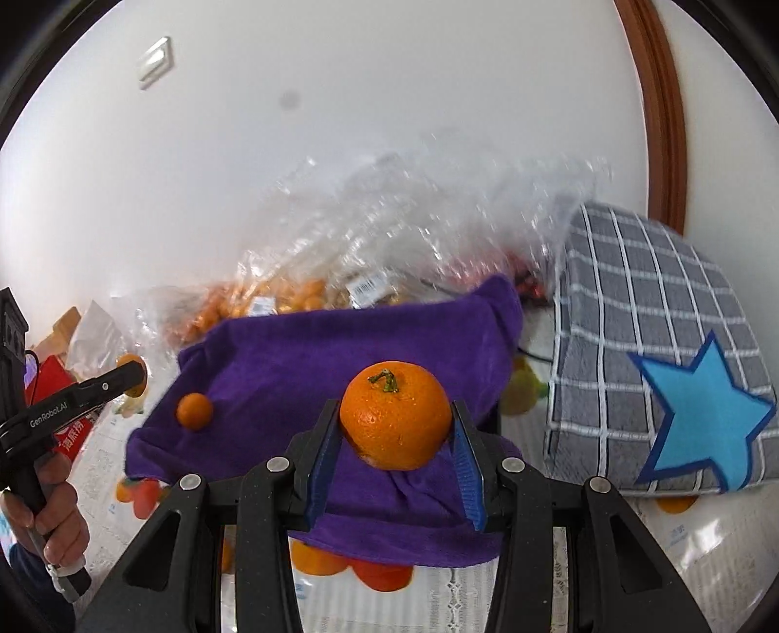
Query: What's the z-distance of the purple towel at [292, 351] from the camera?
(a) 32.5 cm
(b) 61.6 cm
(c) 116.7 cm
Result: a
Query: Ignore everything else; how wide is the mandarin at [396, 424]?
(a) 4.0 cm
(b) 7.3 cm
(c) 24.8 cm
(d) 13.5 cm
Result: a
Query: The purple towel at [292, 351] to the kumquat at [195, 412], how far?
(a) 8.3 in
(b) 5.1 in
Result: b
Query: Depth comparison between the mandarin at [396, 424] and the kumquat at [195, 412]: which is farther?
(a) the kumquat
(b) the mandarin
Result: a
